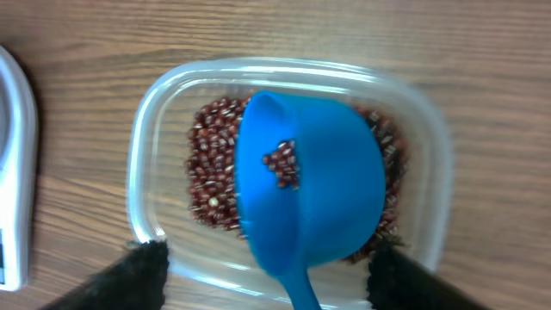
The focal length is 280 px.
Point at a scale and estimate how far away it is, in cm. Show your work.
Position in the image: (18, 108)
Edge pixels: (18, 65), (18, 288)
Apparent size = 288 − 65 = 223 px
Actual size ≈ 19.6 cm
Depth = focal length × actual size / apparent size = 280 × 19.6 / 223 = 24.6 cm
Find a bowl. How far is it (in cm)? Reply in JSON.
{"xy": [211, 257], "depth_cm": 22.3}
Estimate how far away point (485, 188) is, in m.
0.181
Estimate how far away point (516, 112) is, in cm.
17.6
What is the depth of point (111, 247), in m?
0.241
